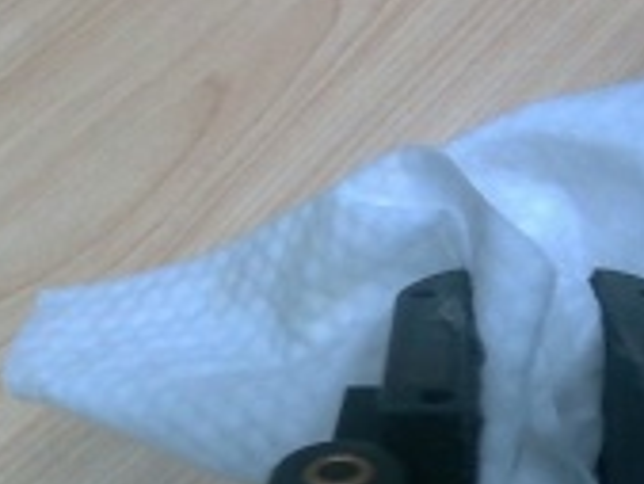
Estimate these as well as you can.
In three-dimensional space, how far apart are the white wet wipe seen at 219,356 and the spot at pixel 432,20?
=> ~140 millimeters
What distance is there between the spot at pixel 436,17 and the spot at pixel 459,363?
=> ~164 millimeters
How far away does the white wet wipe seen at 219,356 sit from the point where this was shot?
=> ~113 millimeters
The spot at pixel 459,363 further away than the spot at pixel 436,17? Reply YES or NO.
=> NO
What's the distance from my viewpoint to the spot at pixel 325,5?
=> ~233 millimeters
How far apart are the spot at pixel 74,188 and the spot at pixel 222,181 in real space, point to point?
=> ~37 millimeters
What's the depth of the spot at pixel 222,181 in this frame?
=> ~209 millimeters
